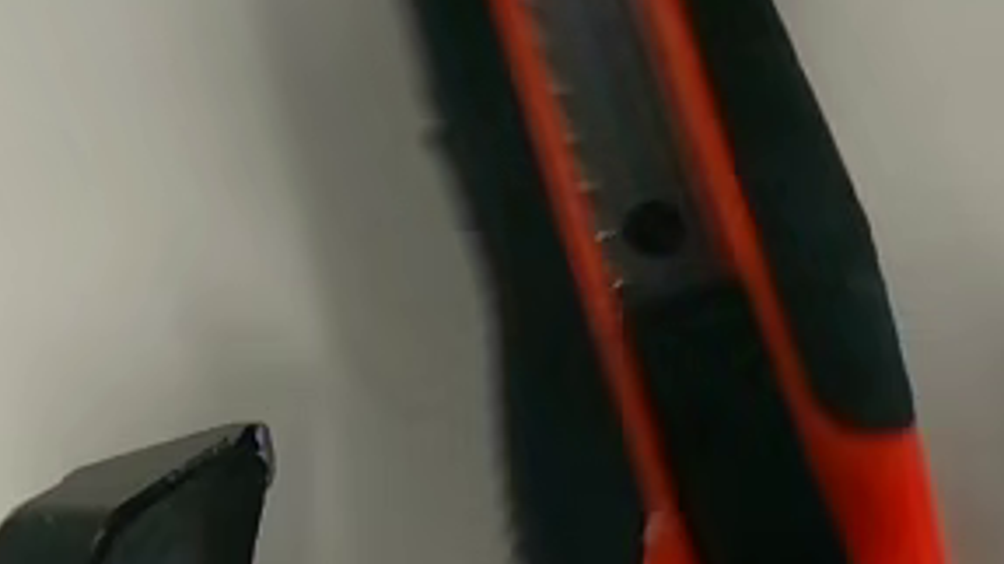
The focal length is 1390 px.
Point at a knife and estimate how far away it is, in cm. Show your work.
Pixel: (659, 331)
Edges: (491, 281), (857, 204)
Size in pixels = sqrt((857 - 491)^2 + (281 - 204)^2) = 374 px
Physical size: about 3.2 cm
Depth = focal length * physical size / size in pixels = 1390 * 3.2 / 374 = 11.9 cm
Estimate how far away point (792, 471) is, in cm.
11.2
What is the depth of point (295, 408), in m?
0.123
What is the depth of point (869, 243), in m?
0.117
